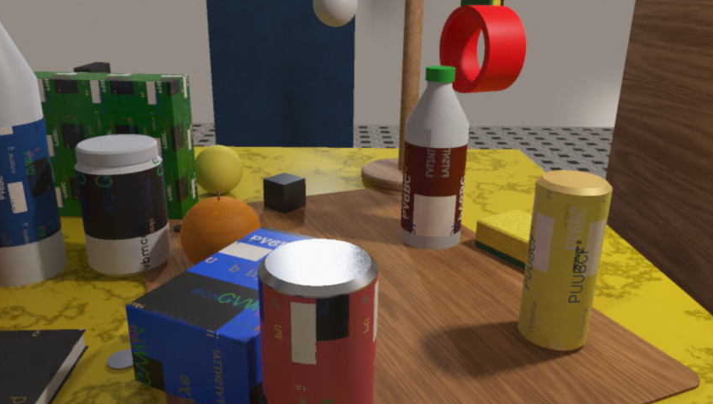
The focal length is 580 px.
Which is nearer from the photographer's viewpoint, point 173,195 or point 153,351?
point 153,351

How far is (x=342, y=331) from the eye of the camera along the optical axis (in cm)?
29.7

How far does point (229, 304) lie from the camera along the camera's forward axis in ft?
1.279

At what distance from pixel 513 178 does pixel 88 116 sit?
59.9cm

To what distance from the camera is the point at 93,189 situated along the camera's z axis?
1.717 ft

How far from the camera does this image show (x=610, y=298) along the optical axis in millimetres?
539

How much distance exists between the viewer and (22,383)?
1.260 feet

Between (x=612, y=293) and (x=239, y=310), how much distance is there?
0.359 m

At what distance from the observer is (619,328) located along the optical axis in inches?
19.07

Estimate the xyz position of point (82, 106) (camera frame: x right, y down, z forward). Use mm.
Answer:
(-312, -108, 659)

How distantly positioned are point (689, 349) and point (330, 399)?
1.045 feet

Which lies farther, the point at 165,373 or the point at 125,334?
the point at 125,334

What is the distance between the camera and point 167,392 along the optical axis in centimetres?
39.6

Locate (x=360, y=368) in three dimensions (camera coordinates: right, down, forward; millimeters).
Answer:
(2, 90, 313)

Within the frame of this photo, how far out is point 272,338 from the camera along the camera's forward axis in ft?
1.004

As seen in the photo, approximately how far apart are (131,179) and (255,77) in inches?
49.66

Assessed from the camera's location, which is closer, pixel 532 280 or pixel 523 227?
pixel 532 280
